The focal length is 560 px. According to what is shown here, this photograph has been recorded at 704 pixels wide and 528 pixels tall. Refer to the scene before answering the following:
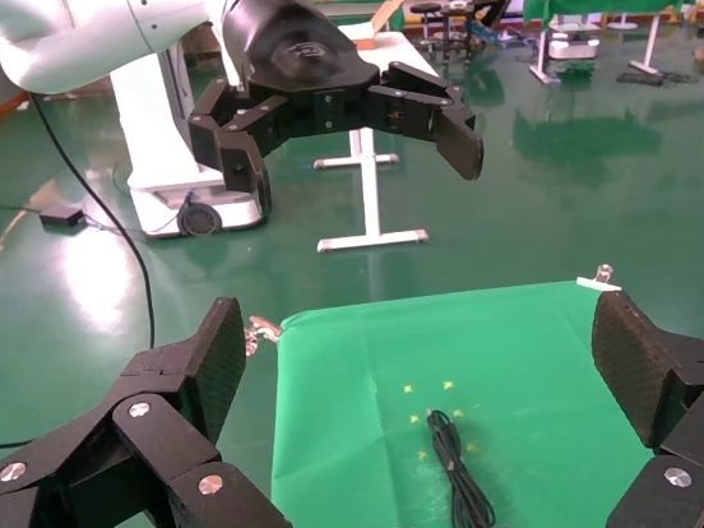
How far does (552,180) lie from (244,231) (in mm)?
855

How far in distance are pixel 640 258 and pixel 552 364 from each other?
0.500m

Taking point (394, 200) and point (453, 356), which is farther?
point (394, 200)

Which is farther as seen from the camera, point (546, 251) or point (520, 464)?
point (546, 251)

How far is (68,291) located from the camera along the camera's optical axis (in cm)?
122.1

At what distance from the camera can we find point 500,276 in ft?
3.780

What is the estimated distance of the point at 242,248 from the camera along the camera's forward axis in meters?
1.331

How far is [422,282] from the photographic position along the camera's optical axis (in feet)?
3.790

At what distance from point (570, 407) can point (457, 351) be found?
0.192 m

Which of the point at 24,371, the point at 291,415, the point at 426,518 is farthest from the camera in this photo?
the point at 24,371

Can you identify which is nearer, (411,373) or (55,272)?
(411,373)

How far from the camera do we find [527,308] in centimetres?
94.8

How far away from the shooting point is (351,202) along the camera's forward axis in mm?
1510

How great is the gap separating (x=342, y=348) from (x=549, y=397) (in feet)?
1.054

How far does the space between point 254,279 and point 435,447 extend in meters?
0.626

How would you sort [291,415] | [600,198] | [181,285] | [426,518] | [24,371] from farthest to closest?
1. [600,198]
2. [181,285]
3. [24,371]
4. [291,415]
5. [426,518]

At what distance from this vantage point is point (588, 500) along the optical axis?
622 millimetres

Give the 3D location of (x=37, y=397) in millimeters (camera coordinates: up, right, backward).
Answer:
(-222, -520, -940)

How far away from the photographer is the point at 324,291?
1158 mm

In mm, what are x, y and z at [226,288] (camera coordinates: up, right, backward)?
(-53, -262, -1183)

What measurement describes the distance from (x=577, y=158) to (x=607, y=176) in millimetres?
146

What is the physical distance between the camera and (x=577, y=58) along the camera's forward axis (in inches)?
106.00

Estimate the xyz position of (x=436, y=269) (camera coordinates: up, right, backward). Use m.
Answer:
(-0.013, 0.184, -1.196)
